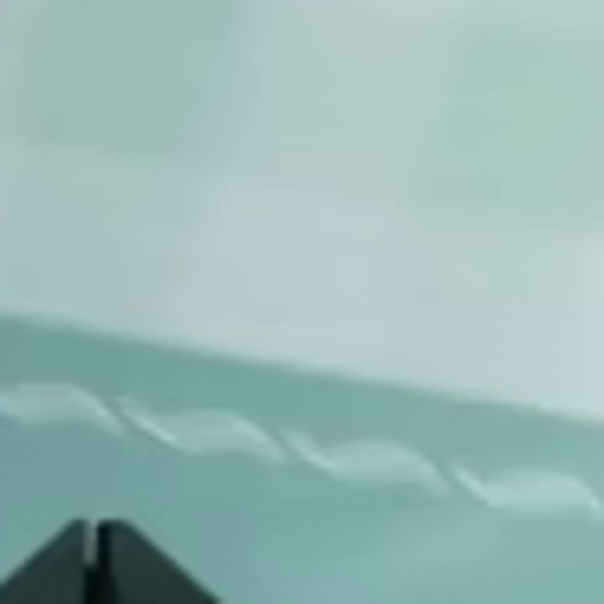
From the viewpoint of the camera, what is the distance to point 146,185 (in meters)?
0.326

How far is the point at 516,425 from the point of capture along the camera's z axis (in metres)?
0.338

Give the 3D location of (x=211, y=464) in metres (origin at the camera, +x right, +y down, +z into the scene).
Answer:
(-0.021, 0.037, 0.342)

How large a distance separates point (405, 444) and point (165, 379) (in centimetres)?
5.5

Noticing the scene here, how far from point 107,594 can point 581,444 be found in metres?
0.188

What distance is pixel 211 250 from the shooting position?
32.9 centimetres

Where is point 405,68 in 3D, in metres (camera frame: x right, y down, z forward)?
(0.022, -0.049, 0.319)

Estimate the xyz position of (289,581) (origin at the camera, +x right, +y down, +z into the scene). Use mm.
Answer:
(-3, 65, 349)

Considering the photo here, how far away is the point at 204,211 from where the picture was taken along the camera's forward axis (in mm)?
327

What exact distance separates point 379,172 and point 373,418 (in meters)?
0.056

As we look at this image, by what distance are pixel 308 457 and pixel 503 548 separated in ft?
0.157

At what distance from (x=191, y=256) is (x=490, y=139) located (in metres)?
0.068

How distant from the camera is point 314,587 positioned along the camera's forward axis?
0.350m

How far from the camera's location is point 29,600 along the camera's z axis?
164 millimetres

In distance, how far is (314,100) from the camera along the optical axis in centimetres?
32.1

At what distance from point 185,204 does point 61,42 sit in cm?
4.5

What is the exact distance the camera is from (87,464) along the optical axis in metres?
0.343

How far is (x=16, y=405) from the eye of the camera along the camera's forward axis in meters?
0.340
